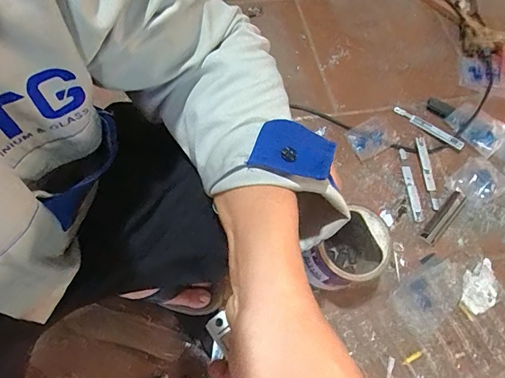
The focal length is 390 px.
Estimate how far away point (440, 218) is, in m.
0.86
